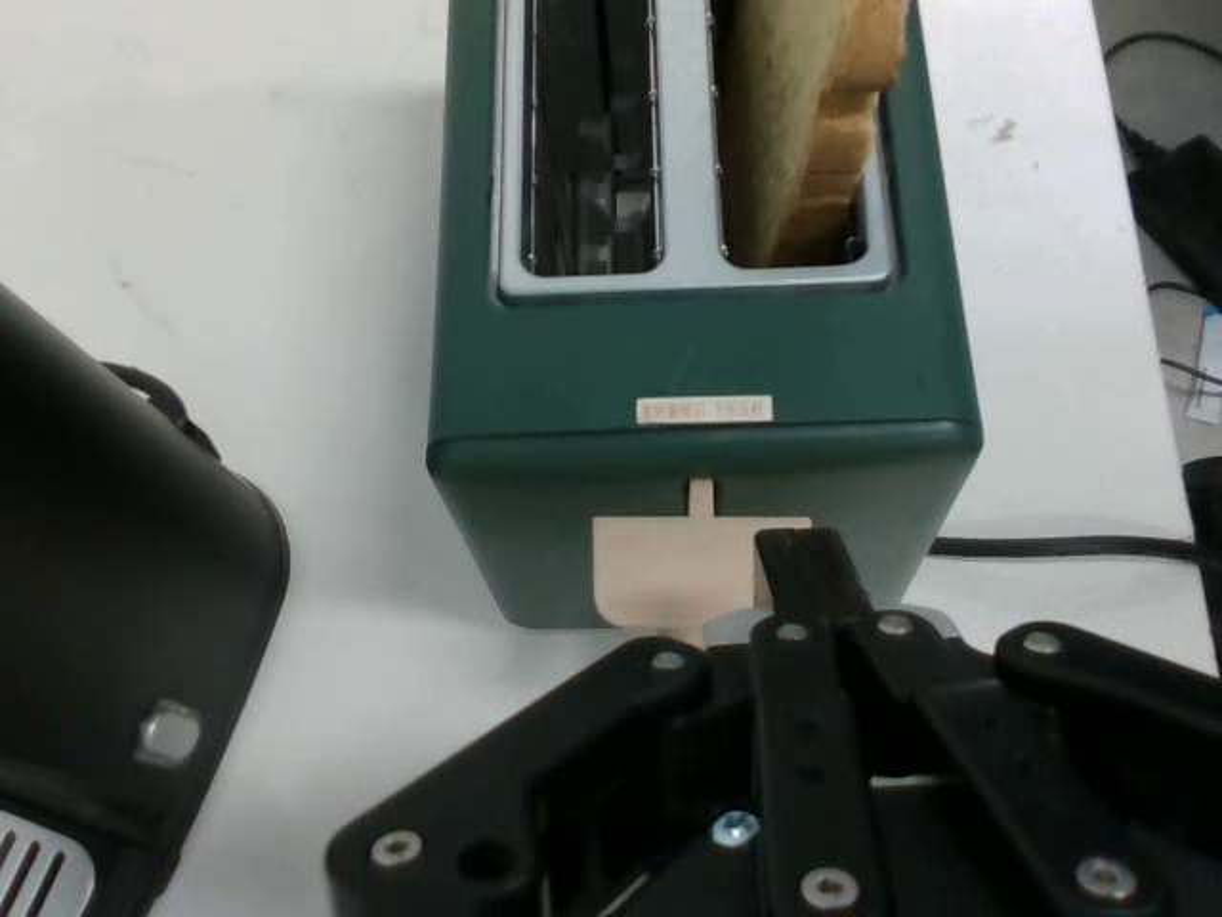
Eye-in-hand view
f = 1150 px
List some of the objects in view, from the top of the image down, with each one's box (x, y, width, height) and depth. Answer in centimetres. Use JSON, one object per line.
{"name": "bread slice", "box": [720, 0, 189, 267], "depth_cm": 27.9}
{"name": "green toaster", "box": [428, 0, 553, 629], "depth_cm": 26.3}
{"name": "black power adapter", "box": [1128, 136, 94, 168], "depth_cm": 110.0}

